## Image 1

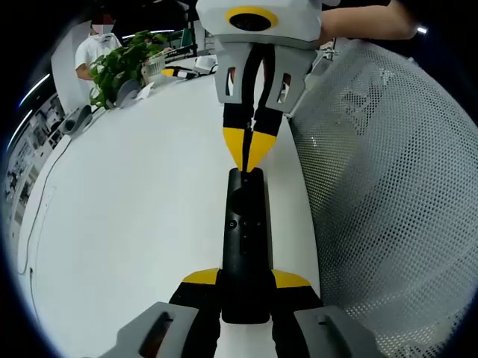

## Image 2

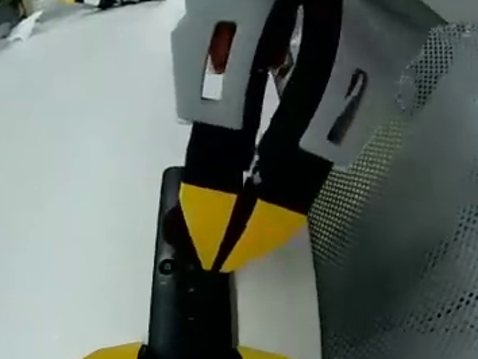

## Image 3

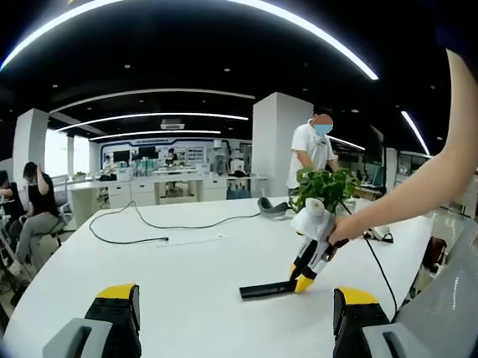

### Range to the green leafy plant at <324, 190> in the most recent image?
approx. 741 mm

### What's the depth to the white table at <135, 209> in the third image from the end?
approx. 152 mm

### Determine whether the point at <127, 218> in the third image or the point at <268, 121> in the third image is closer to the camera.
the point at <127, 218> in the third image

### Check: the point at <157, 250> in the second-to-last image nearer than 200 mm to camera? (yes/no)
yes

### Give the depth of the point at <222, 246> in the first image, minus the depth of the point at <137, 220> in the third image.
-630 mm

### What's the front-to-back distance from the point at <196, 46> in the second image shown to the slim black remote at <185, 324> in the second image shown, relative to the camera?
approx. 36 mm

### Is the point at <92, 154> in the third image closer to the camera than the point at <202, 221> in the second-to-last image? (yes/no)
no

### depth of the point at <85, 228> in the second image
approx. 147 mm

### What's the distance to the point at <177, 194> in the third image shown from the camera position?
approx. 4623 mm

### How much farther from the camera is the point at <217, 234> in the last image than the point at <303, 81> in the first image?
560 mm

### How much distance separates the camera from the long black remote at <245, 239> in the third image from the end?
approx. 125 mm

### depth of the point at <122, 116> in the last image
approx. 4014 mm

